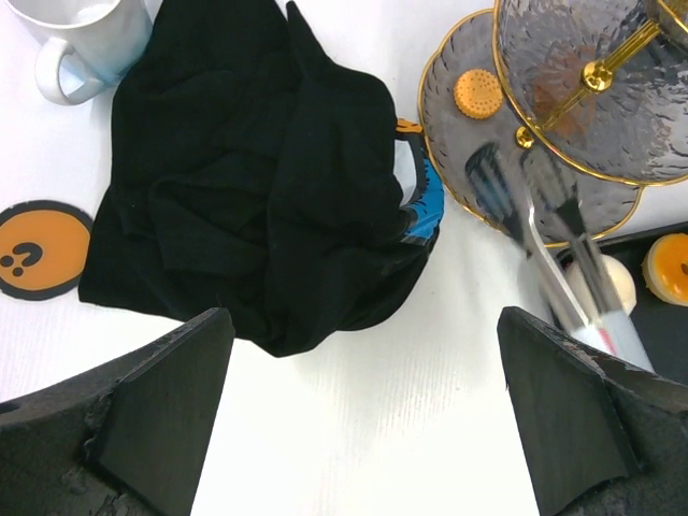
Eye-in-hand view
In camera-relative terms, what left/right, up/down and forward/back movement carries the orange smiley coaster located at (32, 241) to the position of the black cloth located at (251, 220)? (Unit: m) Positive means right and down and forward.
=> [0.183, -0.015, -0.019]
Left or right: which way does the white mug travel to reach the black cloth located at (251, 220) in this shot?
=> right
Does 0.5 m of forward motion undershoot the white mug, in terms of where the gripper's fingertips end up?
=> Nope.
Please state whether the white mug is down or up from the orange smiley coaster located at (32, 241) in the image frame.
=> up
